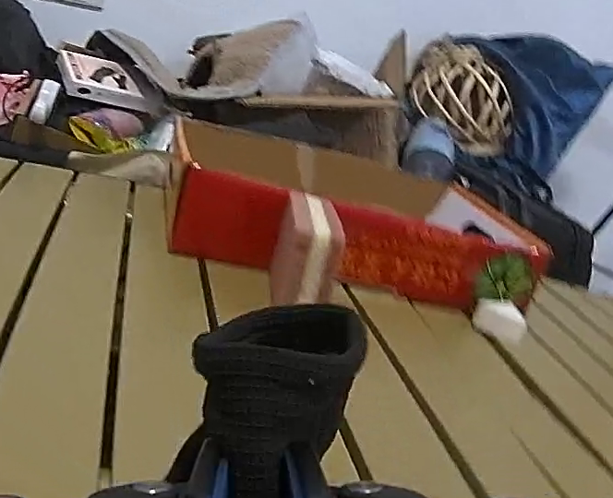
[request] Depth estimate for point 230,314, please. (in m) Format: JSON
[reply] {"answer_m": 0.441}
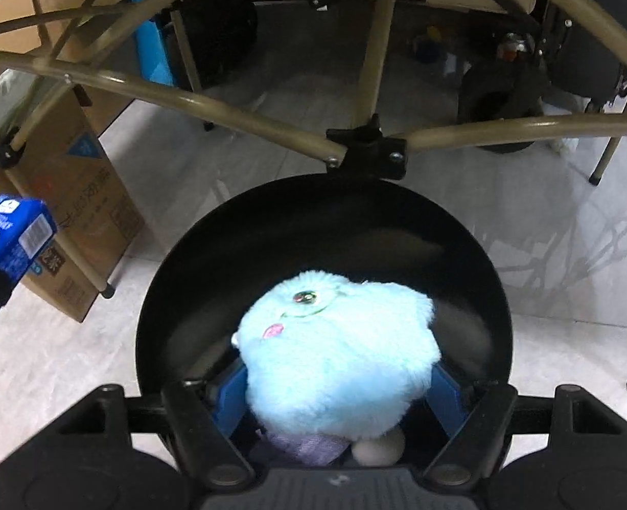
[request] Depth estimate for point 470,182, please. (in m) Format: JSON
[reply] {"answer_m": 0.615}
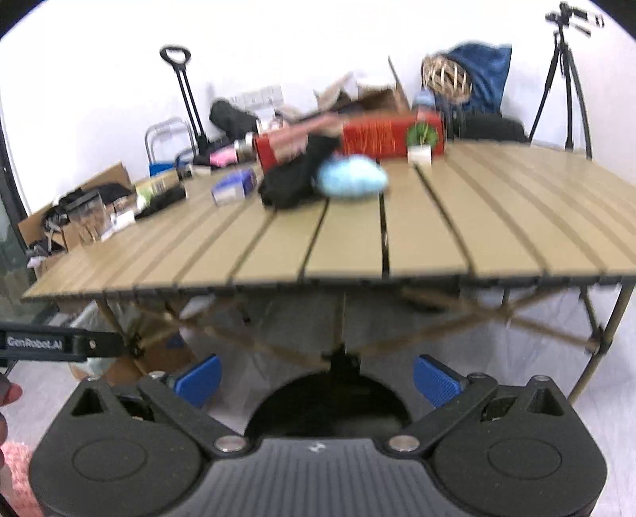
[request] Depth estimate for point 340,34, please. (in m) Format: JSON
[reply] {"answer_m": 0.853}
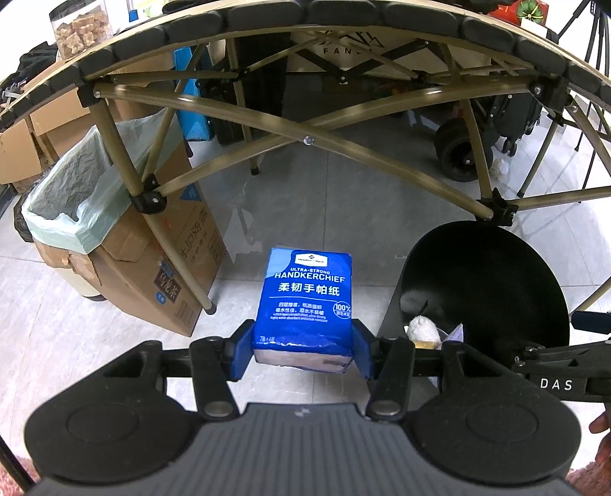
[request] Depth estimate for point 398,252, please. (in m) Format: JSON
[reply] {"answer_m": 0.595}
